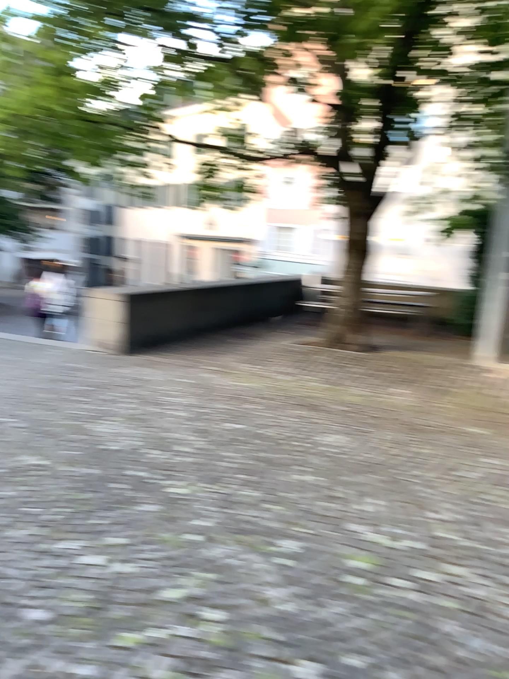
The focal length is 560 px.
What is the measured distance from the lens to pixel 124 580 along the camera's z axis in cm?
223

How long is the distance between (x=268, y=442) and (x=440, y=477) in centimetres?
122

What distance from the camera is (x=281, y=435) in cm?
426

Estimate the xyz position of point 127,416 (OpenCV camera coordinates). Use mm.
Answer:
(-1056, 706, 4703)

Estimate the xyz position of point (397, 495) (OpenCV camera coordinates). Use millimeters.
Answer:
(803, 913, 3129)

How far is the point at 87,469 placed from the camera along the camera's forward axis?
3465 mm

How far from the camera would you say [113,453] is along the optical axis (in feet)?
12.4

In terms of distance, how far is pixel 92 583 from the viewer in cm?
221

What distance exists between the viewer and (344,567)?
2361 millimetres

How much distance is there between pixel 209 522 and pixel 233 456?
1.02 m

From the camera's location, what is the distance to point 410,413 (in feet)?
16.1

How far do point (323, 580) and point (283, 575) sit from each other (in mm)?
161

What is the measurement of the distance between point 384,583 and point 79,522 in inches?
57.5

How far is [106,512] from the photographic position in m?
2.87

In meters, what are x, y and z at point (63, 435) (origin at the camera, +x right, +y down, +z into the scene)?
(-1.40, 0.76, 4.15)

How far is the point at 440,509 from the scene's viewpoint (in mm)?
2965

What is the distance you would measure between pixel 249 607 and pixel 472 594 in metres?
0.87
